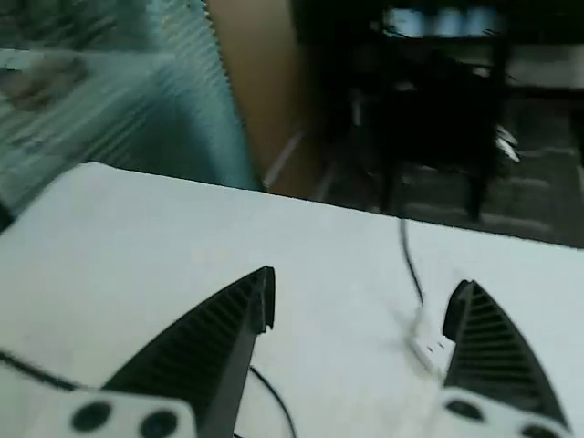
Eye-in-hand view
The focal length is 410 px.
I want to know how far pixel (570, 411) is from the camera.
=> 35.8 cm
Give the depth of pixel (486, 351) relative to the camera.
=> 8.9 cm
How far does the camera sit from pixel (345, 388)?
=> 41.7 cm
Looking at this photo, what's the depth of pixel (380, 275)?
=> 50.8 cm
If you measured straight from pixel (458, 258) to pixel (570, 411) with a ruler, what would you get?
=> 18.9 cm
how far away is pixel (458, 258) from the camera in this shot
=> 49.8 cm
If I'm looking through this camera, how far away is pixel (486, 270)?
=> 47.9 cm
Pixel (308, 150): less than 90 cm from camera? Answer yes or no.
=> No
